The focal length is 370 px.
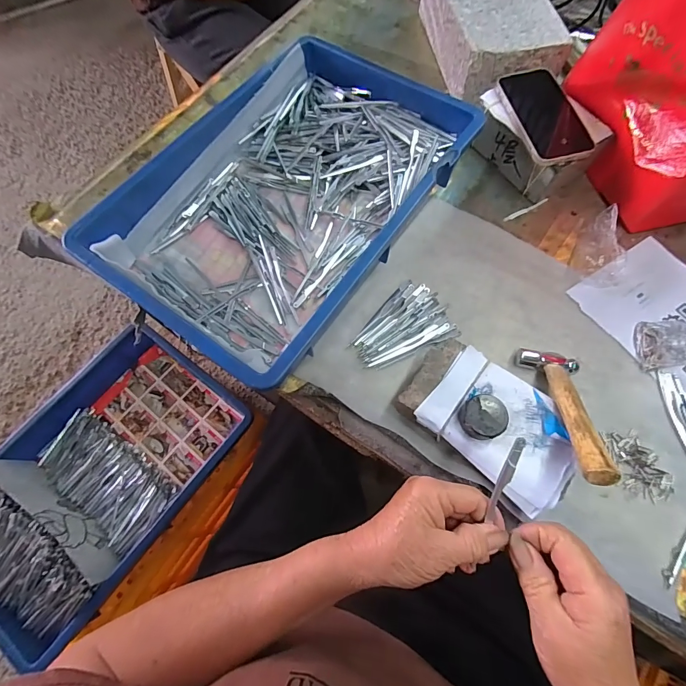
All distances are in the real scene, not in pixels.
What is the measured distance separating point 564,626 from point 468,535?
0.223ft

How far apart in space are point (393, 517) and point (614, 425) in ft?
0.915

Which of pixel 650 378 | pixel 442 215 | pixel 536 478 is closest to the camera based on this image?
pixel 536 478

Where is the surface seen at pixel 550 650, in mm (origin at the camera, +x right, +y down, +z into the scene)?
(125, 185, 222)

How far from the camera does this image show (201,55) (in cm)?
78.3

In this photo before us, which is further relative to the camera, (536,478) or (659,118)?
(659,118)

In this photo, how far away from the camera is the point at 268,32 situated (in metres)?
0.610

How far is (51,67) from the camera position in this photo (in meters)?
1.249

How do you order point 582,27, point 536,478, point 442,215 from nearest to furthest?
point 536,478, point 442,215, point 582,27

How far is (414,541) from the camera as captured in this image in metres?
0.245

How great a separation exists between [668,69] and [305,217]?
0.390m

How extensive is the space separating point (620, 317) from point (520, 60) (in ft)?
1.168

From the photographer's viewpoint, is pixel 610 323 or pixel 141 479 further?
pixel 141 479

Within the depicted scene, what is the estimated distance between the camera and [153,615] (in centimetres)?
24.7

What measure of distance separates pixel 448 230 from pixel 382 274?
4.14 inches

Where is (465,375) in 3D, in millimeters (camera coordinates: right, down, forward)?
(120, 32, 361)

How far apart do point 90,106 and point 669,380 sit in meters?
1.645

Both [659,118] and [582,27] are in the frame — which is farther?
[582,27]

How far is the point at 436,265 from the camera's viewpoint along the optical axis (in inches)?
17.68

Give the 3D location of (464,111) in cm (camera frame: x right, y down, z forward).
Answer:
(14.8, -28.1, 44.8)

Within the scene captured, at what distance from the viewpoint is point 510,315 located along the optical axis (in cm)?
43.2

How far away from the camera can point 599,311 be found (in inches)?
16.82

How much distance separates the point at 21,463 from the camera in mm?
577
